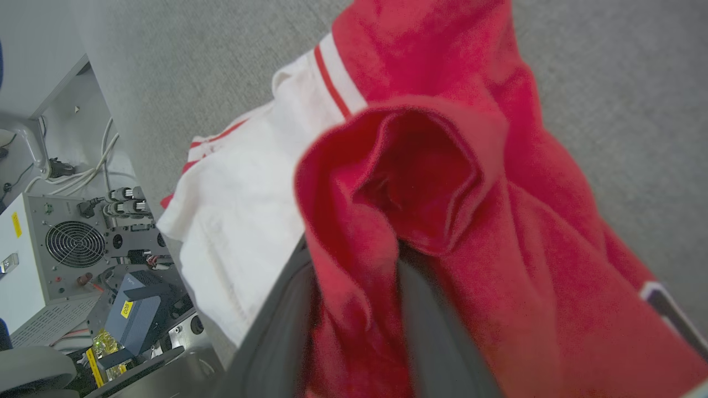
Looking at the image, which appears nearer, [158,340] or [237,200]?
[237,200]

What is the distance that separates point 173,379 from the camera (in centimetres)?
29.6

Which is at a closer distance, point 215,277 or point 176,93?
point 215,277

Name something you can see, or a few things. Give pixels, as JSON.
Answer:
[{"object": "shirt", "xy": [442, 165]}]

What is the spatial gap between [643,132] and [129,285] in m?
0.538

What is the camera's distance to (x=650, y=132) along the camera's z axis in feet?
0.276

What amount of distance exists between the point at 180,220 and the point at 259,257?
5.3 centimetres

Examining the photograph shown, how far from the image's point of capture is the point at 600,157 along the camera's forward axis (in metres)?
0.087

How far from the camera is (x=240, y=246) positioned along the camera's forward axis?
0.401 ft

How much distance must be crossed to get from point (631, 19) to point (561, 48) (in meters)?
0.026

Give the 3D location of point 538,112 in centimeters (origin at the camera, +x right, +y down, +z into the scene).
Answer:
(6.5, -2.9, 9.3)

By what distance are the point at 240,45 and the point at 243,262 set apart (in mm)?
121

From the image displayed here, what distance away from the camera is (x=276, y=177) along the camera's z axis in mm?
121

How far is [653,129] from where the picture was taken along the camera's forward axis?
0.275 feet

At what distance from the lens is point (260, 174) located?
4.89 inches

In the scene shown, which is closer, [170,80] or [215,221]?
[215,221]

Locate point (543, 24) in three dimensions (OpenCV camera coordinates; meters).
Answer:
(0.070, -0.062, 0.096)

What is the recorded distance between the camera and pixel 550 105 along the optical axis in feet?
0.305
